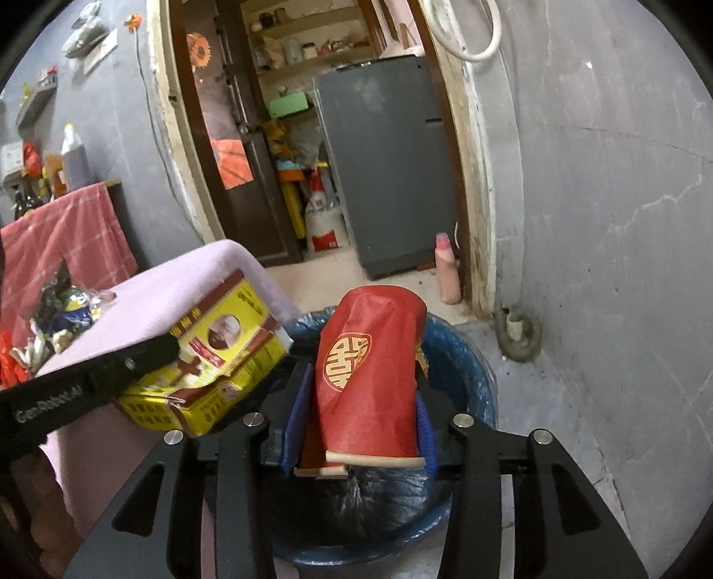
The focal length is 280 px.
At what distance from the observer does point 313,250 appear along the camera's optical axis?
157.5 centimetres

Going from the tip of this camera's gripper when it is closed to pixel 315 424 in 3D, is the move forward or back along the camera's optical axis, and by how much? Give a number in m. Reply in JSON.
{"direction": "back", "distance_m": 0.042}

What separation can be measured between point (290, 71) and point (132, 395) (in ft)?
6.430

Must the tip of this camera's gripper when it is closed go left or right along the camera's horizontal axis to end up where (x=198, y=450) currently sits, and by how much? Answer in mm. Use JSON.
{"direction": "left", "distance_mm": 47}

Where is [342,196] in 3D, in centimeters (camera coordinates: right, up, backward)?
(-4.3, 37.0, -96.2)

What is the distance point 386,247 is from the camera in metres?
1.044

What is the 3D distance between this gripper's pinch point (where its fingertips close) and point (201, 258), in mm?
257

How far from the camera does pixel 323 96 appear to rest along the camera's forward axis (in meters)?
0.739

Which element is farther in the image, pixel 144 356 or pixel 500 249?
pixel 500 249

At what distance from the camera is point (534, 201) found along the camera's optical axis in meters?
0.512

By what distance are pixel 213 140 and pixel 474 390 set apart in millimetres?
1577

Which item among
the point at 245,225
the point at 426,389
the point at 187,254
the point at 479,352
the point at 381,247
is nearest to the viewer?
the point at 426,389

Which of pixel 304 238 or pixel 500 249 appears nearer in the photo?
pixel 500 249

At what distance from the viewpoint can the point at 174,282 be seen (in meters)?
0.239

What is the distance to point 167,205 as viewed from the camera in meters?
0.570

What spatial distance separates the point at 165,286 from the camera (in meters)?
0.238

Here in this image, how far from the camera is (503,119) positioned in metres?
0.465

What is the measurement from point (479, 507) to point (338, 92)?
3.314 ft

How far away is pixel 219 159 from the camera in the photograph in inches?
47.77

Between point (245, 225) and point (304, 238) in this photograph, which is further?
point (304, 238)

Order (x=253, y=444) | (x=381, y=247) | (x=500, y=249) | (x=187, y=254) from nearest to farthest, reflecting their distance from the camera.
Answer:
(x=253, y=444) → (x=187, y=254) → (x=500, y=249) → (x=381, y=247)

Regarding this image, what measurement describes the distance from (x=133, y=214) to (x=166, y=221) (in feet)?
0.424

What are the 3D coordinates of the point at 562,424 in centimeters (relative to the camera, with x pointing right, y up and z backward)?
(45.9, -28.1, -42.1)

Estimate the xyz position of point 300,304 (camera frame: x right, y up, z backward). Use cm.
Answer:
(-22.1, -3.3, -112.9)

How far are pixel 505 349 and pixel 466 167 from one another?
47.3cm

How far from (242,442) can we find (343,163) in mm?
949

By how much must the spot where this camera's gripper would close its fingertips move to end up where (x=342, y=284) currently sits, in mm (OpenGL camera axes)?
(-47, 88, -1048)
